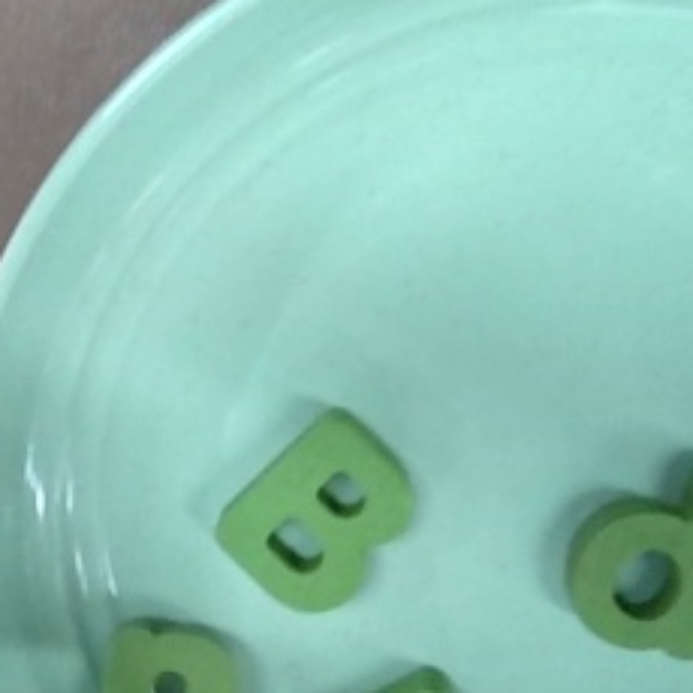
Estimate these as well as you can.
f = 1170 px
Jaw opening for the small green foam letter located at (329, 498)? About 0.031 m, judging by the image.
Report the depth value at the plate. Its depth is about 0.181 m.
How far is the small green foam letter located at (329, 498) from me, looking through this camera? Close to 0.196 m.
